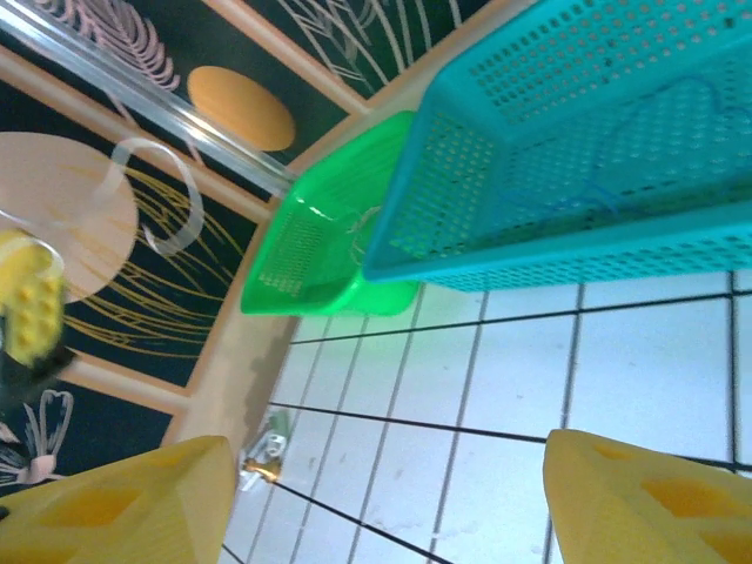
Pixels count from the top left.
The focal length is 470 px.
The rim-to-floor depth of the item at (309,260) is 9.2 cm.
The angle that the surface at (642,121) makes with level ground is 2 degrees.
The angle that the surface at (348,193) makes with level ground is 73 degrees.
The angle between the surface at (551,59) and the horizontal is 80 degrees.
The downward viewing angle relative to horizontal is 28 degrees.
